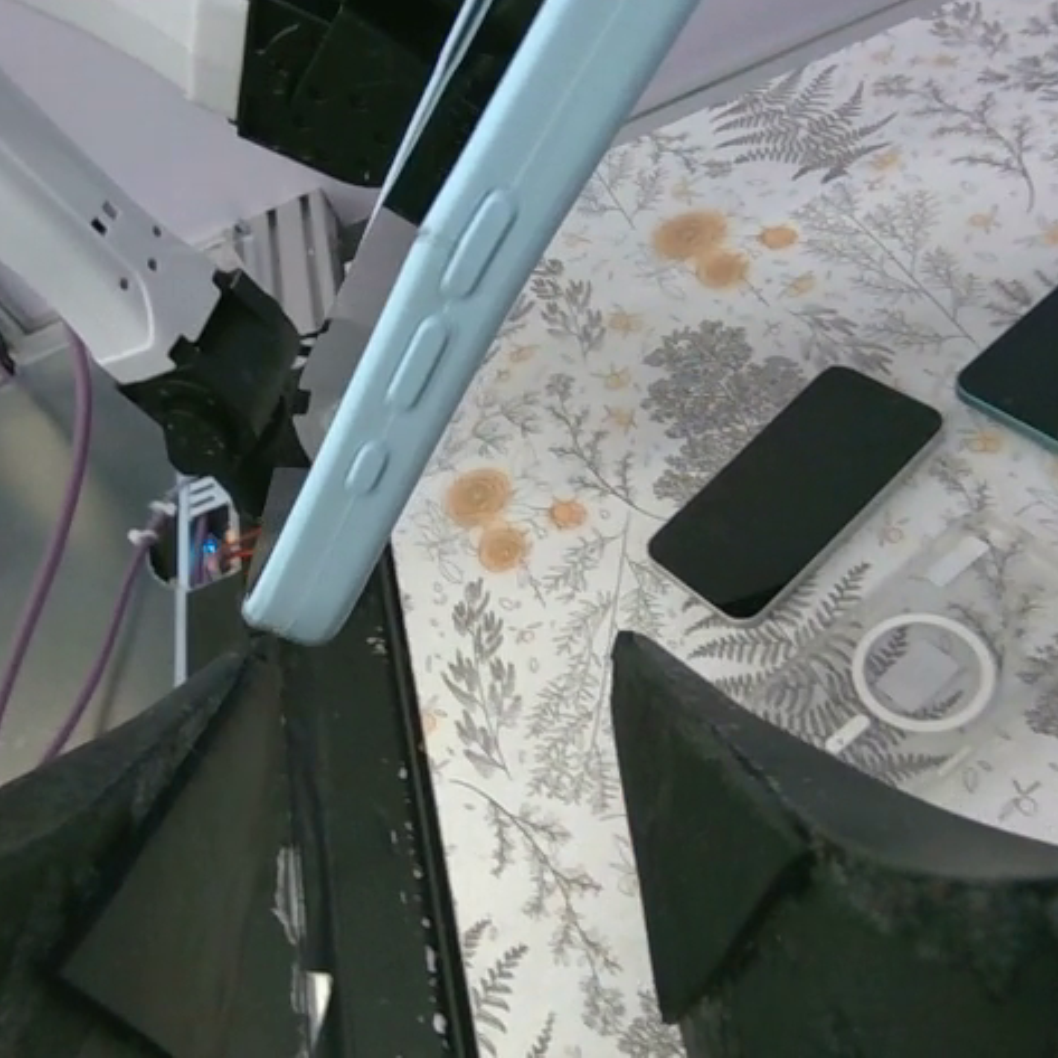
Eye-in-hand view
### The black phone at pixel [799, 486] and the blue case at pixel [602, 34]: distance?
41.7 centimeters

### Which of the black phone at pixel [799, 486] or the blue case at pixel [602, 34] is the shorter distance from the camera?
The blue case

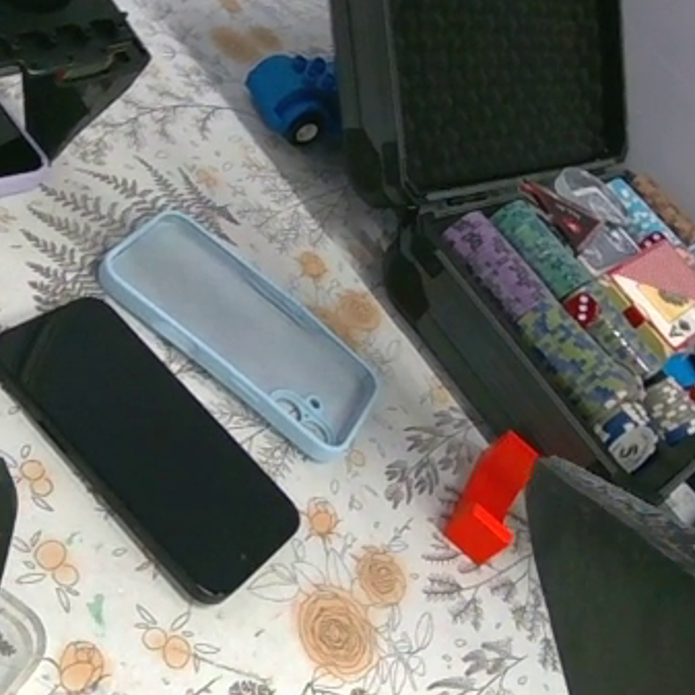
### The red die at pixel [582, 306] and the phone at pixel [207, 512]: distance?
27.0 centimeters

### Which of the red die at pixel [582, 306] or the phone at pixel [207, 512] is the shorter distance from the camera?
The phone

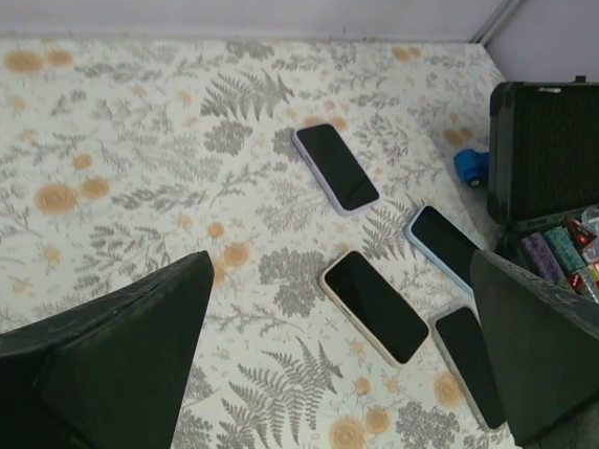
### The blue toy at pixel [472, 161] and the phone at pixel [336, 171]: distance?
24.3 centimeters

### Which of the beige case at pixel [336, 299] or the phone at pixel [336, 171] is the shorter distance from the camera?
The beige case

